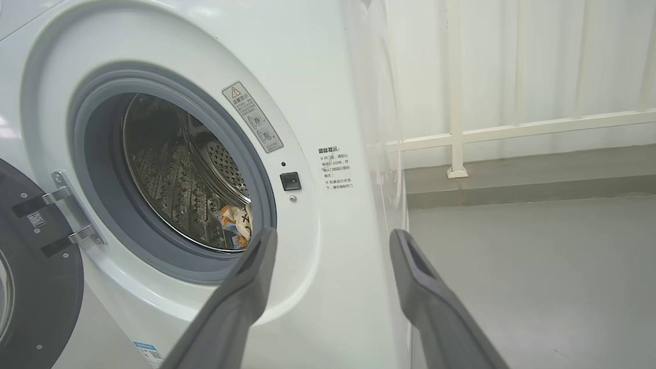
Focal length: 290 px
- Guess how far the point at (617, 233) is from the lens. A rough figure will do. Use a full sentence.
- The image puts the point at (617, 233) at a depth of 73 cm.
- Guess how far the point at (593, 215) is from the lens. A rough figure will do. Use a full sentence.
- The image puts the point at (593, 215) at a depth of 81 cm.
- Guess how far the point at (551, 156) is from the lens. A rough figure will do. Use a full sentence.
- The image puts the point at (551, 156) at a depth of 103 cm.
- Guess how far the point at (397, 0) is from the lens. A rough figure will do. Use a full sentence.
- The image puts the point at (397, 0) at a depth of 86 cm.
